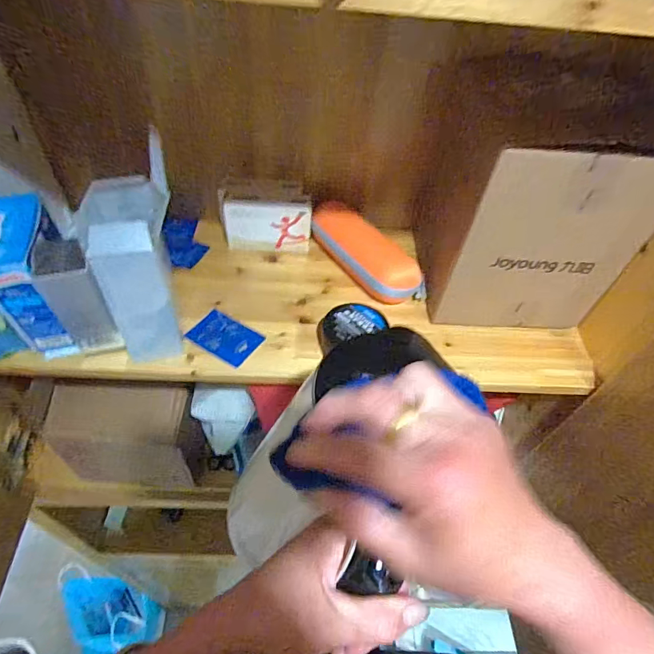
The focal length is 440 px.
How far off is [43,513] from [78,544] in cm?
25.8

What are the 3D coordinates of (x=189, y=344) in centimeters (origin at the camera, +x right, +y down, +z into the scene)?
(-17.2, 2.4, 54.8)

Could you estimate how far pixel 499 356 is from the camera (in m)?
0.586

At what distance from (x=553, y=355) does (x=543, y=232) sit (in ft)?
0.562

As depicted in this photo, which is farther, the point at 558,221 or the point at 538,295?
the point at 538,295

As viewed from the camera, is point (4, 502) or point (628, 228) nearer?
point (628, 228)

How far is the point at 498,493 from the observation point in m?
0.192

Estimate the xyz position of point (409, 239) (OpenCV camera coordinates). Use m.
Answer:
(0.132, -0.134, 0.715)

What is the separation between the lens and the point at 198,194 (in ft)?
2.259

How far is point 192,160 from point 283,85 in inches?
6.49

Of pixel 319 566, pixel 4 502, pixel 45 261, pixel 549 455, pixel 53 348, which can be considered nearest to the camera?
pixel 319 566

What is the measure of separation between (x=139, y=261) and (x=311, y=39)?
352 millimetres

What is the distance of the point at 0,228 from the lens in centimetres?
47.5

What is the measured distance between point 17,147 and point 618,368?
0.797 meters

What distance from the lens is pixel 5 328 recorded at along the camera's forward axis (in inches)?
19.42

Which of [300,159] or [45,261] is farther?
[300,159]

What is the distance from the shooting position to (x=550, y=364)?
0.572 metres

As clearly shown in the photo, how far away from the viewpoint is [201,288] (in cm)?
62.5

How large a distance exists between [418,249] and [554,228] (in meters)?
0.240

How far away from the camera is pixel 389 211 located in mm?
705

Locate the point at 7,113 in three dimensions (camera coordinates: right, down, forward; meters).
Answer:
(-0.387, -0.256, 0.559)

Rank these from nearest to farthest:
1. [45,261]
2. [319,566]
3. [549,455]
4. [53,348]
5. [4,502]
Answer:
[319,566]
[45,261]
[53,348]
[549,455]
[4,502]

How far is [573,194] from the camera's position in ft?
1.528
